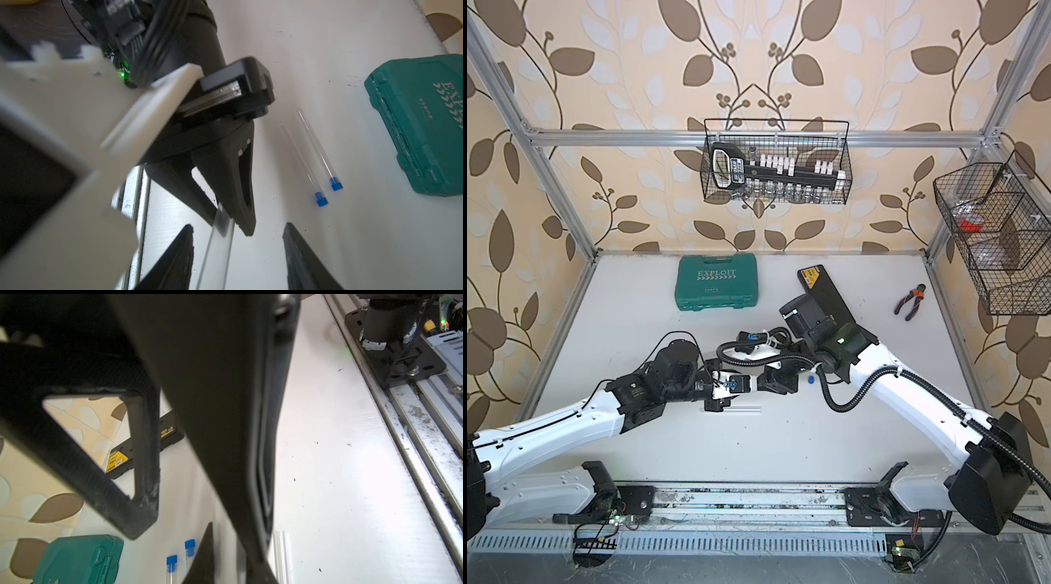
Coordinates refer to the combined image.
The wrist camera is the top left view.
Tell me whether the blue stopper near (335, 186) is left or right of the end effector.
right
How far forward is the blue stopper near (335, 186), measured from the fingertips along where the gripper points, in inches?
6.4
